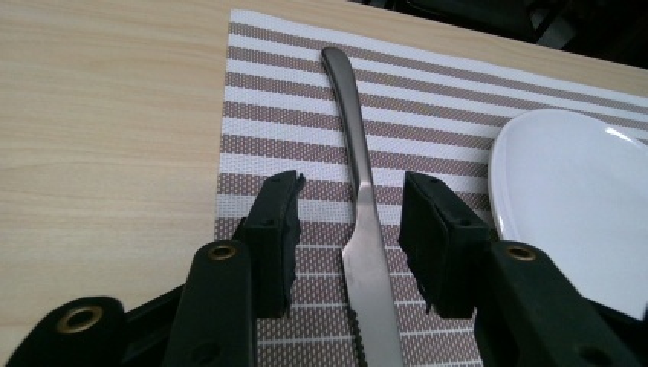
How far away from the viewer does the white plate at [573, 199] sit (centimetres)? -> 20.6 centimetres
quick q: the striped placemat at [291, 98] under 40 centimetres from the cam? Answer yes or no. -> yes
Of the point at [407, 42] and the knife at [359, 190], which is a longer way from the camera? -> the point at [407, 42]
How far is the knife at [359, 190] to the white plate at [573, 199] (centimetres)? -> 14.4 centimetres
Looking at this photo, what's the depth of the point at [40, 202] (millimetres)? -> 126 millimetres
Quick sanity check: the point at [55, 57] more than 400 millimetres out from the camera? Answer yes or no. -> no
